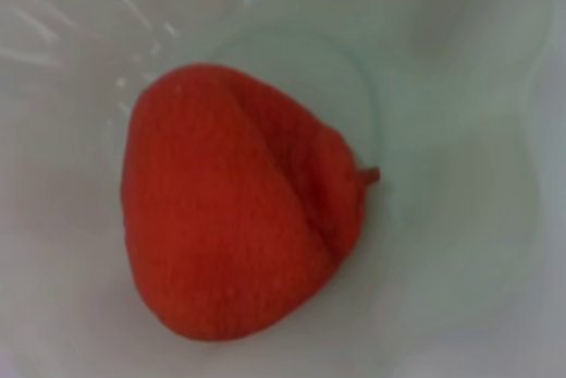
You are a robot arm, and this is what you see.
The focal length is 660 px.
Prompt: Let's figure out how wide the orange is. Measure in centimetres. No need to be exact.
Response: About 8 centimetres

Prompt: Distance of the fruit plate from the lens in centimetres? No need to be exact.
Response: About 21 centimetres

Prompt: how far away is the orange from the camera in this shot
Measure in centimetres. No need to be exact.
Response: About 19 centimetres

